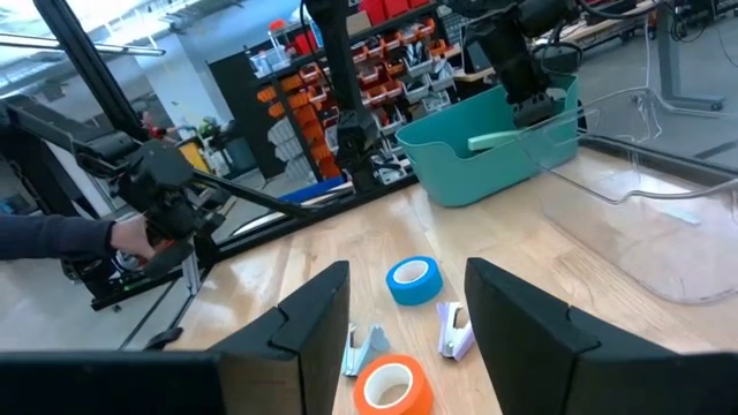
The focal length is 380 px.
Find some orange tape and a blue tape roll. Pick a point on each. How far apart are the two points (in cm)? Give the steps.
Orange tape: at (393, 370), depth ≈ 32.1 cm
Blue tape roll: at (413, 276), depth ≈ 45.4 cm
Offset across the image ≈ 6.7 cm
Depth offset = 45.4 - 32.1 = 13.3 cm
Distance = √(offset across the image² + depth offset²) = √(6.7² + 13.3²) = 14.9 cm
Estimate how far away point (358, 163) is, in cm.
73.7
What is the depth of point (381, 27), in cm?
224.1
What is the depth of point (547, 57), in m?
0.561
